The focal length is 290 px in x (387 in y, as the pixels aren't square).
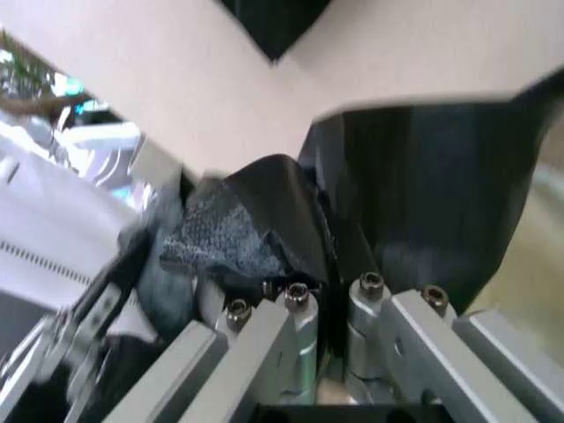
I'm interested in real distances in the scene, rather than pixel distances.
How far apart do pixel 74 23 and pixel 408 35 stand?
2.040ft

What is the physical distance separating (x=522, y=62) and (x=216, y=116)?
588mm

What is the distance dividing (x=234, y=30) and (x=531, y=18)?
0.48 meters

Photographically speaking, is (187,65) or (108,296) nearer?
(108,296)

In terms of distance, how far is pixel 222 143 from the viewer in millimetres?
706

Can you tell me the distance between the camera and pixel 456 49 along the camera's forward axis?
47.8 cm

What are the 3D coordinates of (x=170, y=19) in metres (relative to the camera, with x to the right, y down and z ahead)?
(-0.197, -0.268, 0.516)

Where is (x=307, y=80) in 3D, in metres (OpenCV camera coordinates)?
(0.058, -0.199, 0.559)

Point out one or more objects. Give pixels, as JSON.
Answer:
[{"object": "garbage bag", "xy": [273, 206]}]

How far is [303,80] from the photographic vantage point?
0.56 meters

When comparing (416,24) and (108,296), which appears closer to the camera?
(108,296)

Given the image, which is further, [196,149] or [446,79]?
[196,149]

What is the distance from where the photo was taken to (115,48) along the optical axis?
56.8 centimetres

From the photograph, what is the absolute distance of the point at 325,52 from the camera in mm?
517

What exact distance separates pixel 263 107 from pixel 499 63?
438 mm

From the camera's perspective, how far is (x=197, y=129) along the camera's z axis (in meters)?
0.69

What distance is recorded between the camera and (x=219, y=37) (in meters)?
0.53

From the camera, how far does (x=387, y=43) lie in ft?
1.61
